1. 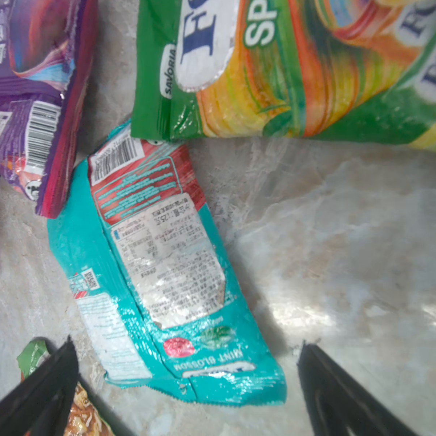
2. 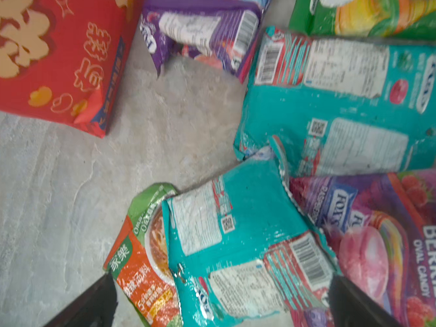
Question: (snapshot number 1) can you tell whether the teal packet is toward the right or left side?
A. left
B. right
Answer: A

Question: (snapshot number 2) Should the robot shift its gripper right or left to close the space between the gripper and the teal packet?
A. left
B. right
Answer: B

